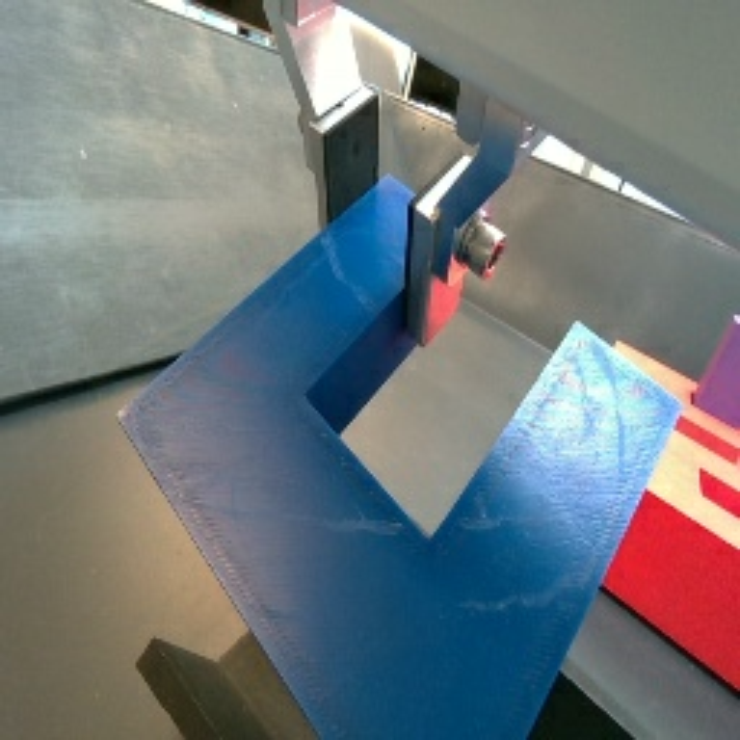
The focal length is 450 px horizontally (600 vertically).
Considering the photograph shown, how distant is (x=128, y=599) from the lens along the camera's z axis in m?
0.167

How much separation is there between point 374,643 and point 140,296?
22.2 centimetres

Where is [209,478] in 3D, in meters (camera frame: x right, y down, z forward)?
(-0.051, 0.027, 0.149)

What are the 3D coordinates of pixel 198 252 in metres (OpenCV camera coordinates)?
(-0.114, -0.061, 0.314)

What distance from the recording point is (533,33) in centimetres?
8.8

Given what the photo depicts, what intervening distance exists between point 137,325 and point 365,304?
0.524 ft

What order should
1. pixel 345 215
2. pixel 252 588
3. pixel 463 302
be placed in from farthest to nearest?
pixel 463 302
pixel 345 215
pixel 252 588

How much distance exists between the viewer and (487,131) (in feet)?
0.485

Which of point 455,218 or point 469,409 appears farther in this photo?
point 469,409

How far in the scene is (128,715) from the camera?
141 millimetres

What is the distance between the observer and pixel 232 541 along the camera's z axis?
5.50 inches

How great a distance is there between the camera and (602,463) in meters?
0.152

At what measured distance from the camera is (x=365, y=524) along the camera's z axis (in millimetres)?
142

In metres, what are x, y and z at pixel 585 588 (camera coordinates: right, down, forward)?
(0.066, 0.049, 0.133)

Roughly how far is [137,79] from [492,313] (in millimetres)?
415

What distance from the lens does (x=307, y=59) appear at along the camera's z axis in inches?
6.83

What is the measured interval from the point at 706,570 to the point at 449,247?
0.592 ft

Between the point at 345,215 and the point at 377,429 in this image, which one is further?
the point at 377,429

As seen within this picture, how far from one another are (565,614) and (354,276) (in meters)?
0.120

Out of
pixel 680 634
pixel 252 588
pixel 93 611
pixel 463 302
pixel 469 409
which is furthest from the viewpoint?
pixel 463 302

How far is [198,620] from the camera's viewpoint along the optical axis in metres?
0.170

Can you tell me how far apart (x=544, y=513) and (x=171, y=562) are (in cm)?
14.5

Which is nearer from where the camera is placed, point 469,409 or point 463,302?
point 469,409
